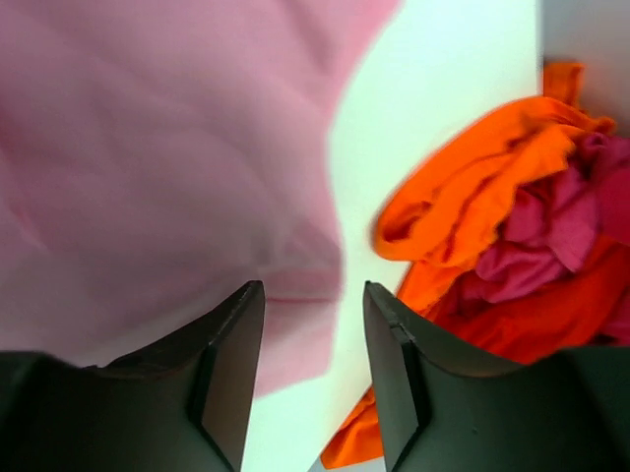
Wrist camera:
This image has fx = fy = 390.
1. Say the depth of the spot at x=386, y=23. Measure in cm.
The spot at x=386, y=23 sits about 14.2 cm away.
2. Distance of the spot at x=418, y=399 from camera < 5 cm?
No
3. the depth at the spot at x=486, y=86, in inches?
9.1 in, roughly.
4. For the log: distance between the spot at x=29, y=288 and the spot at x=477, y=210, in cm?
Just about 28.0 cm.
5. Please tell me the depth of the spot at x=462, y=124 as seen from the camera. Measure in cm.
23.5 cm or so.
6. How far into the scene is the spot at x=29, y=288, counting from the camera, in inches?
Roughly 4.0 in.
